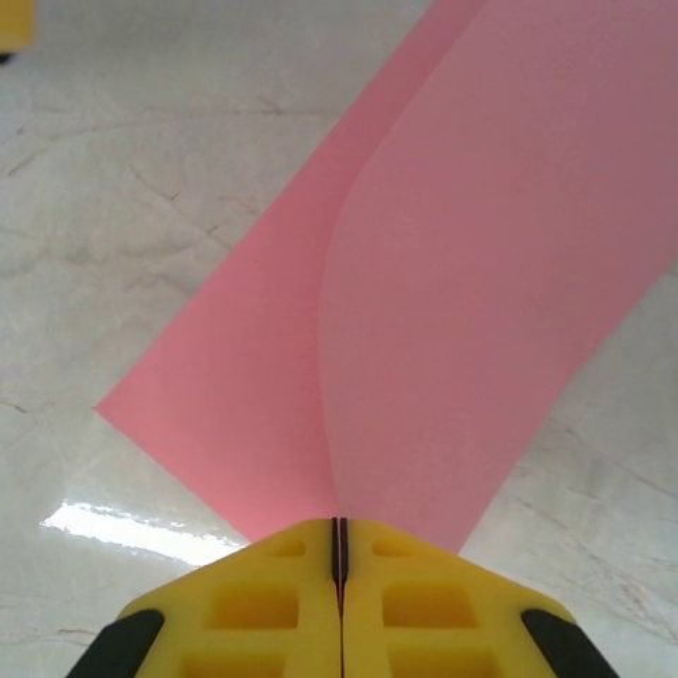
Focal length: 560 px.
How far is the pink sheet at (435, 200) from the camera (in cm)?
15.6
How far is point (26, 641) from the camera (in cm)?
16.4
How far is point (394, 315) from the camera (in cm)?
15.6
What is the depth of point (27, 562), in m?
0.163
